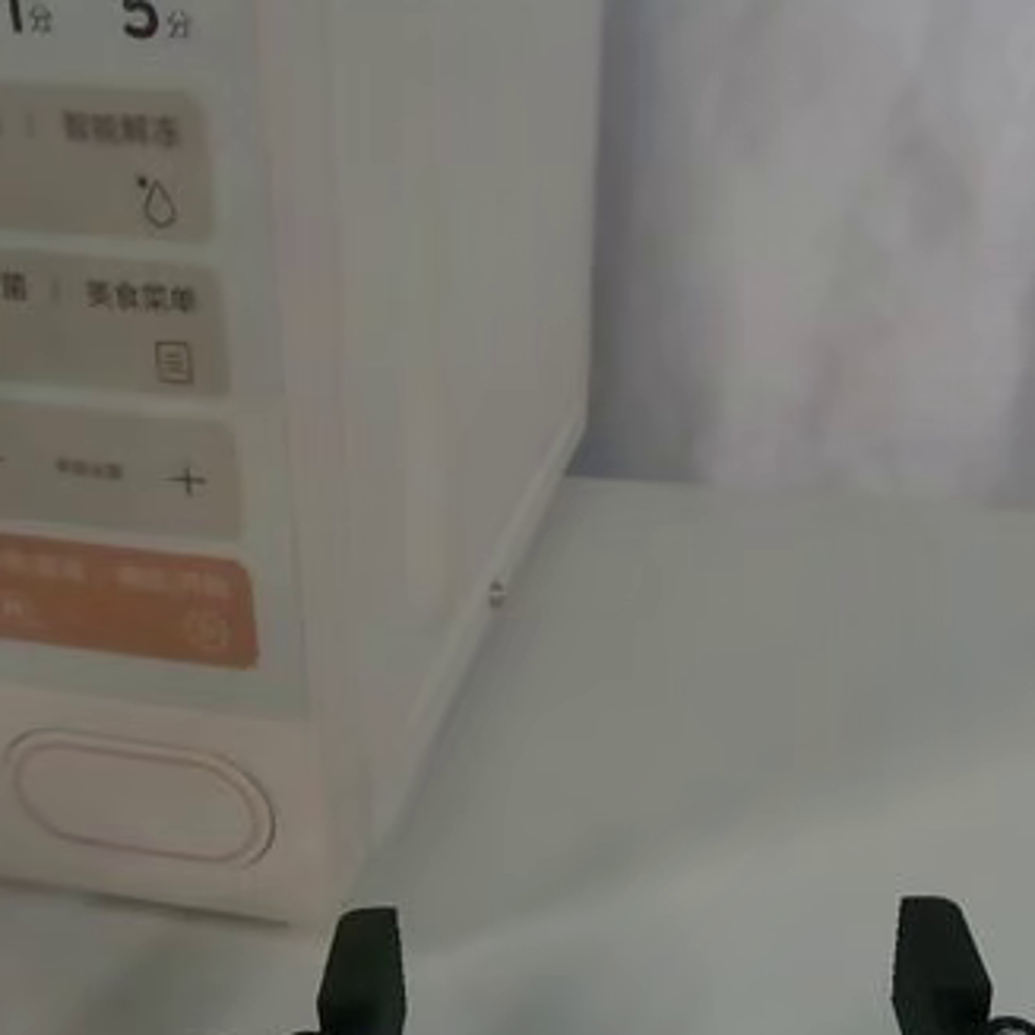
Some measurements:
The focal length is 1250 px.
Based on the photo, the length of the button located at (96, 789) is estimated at 5.6 cm.
